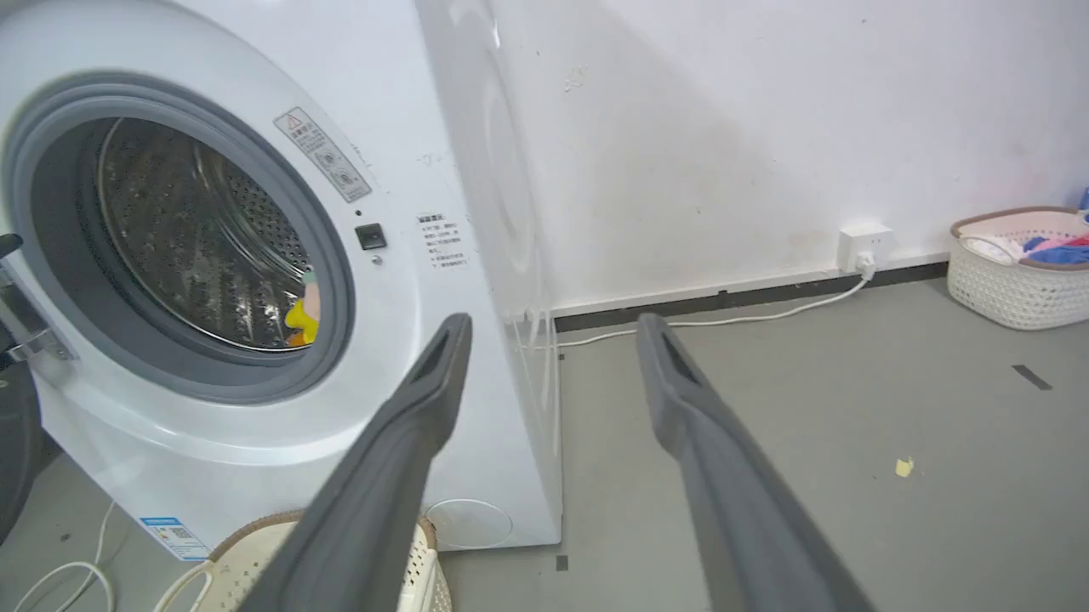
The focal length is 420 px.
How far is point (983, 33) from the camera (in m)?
0.69
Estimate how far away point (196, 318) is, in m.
0.53
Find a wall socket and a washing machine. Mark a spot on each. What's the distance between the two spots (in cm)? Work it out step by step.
Wall socket: pixel (868, 236), depth ≈ 86.1 cm
Washing machine: pixel (255, 143), depth ≈ 33.0 cm
Offset in the image plane ≈ 92.1 cm
Depth offset = 86.1 − 33.0 = 53.1 cm
Straight-line distance = √(offset in the image plane² + depth offset²) = √(92.1² + 53.1²) = 106.3 cm
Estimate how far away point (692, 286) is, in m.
0.96
